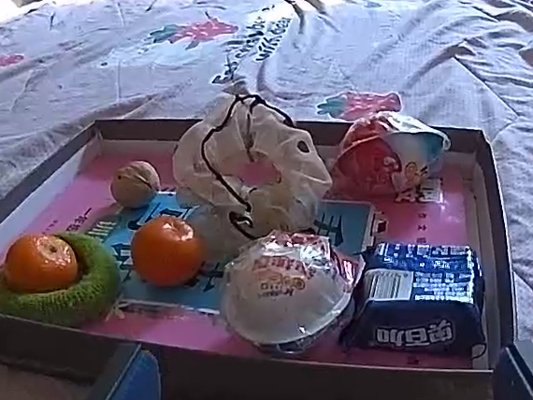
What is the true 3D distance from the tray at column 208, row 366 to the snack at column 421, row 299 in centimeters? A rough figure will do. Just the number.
9

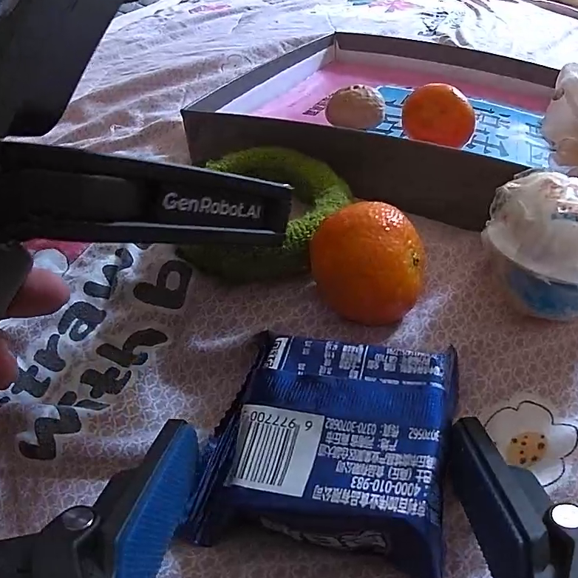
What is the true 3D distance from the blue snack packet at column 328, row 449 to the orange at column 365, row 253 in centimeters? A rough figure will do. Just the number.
6

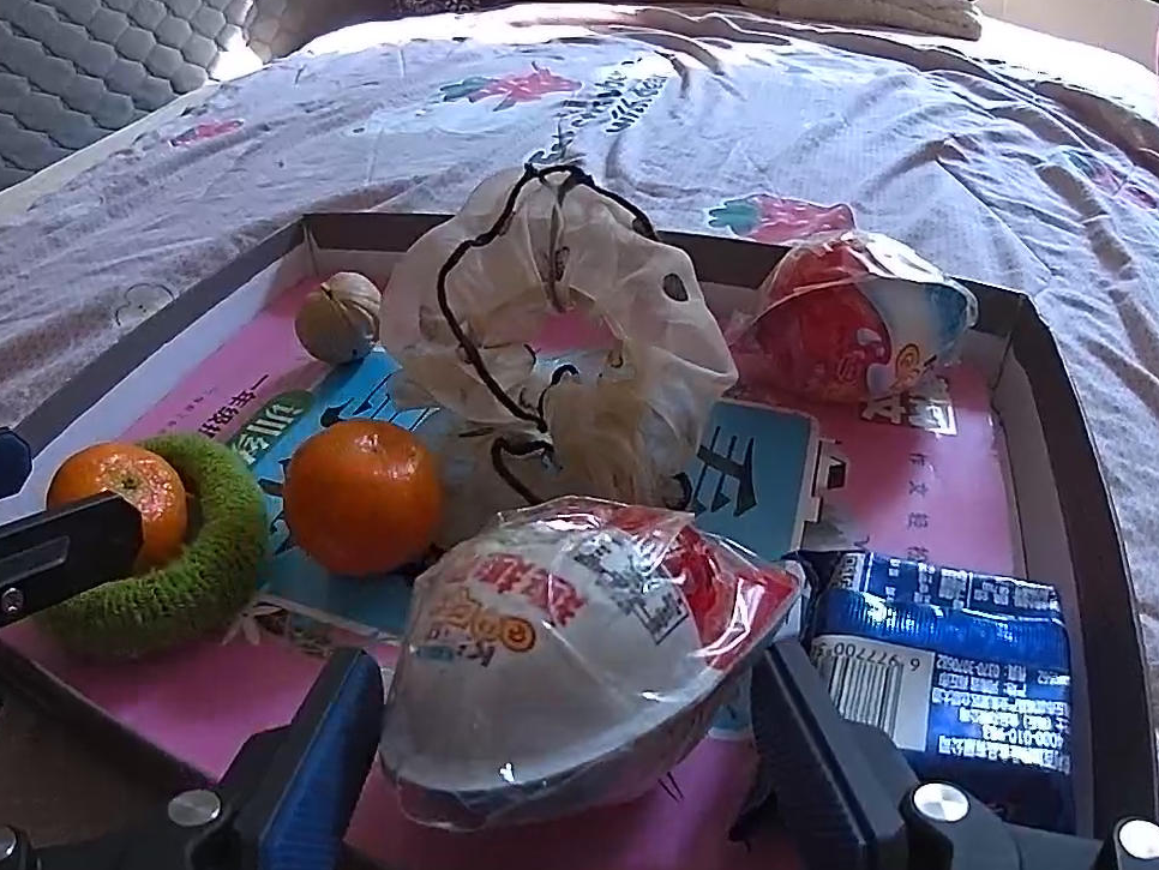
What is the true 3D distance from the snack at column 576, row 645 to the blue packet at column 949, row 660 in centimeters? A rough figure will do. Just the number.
7

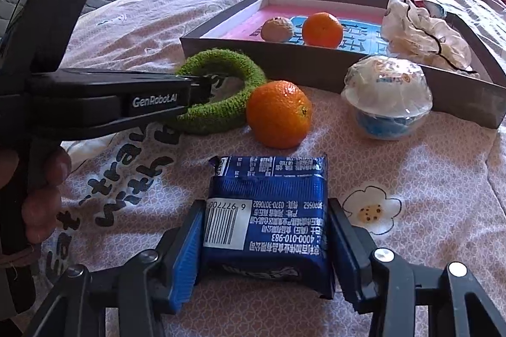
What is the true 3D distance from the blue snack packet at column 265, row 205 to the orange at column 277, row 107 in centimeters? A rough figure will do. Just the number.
6

